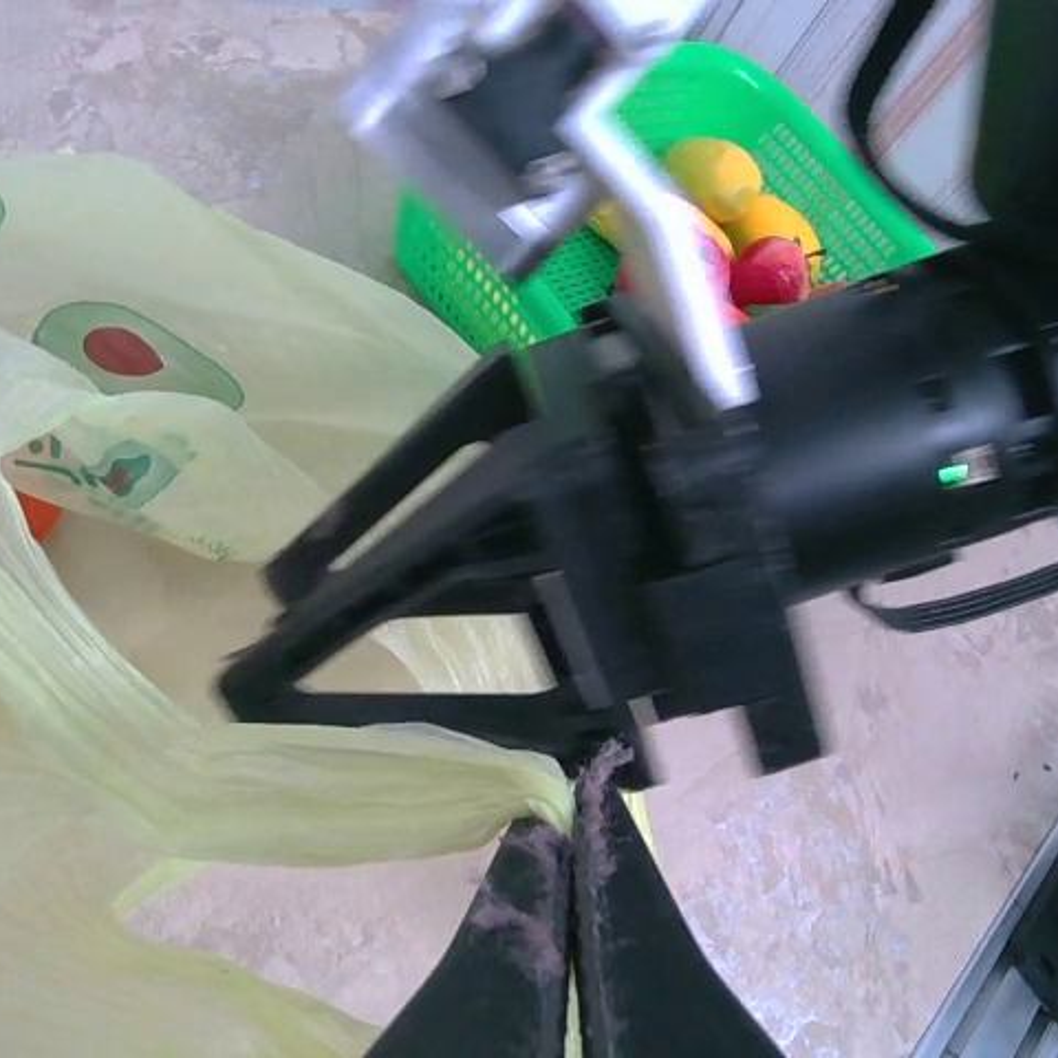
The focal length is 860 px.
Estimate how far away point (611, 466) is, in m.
0.130
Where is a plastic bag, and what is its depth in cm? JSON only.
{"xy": [3, 825], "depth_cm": 27.0}
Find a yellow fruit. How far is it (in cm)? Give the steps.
Location: (713, 170)
Endpoints: (684, 141), (748, 205)
Span in pixels = √((748 - 684)² + (205 - 141)²) = 91 px
Physical span ≈ 6.5 cm
Depth = focal length · physical span / span in pixels = 860 · 6.5 / 91 = 61.4 cm
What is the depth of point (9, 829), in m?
0.270
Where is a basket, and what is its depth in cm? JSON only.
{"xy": [704, 89], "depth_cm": 61.4}
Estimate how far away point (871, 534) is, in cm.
15.0
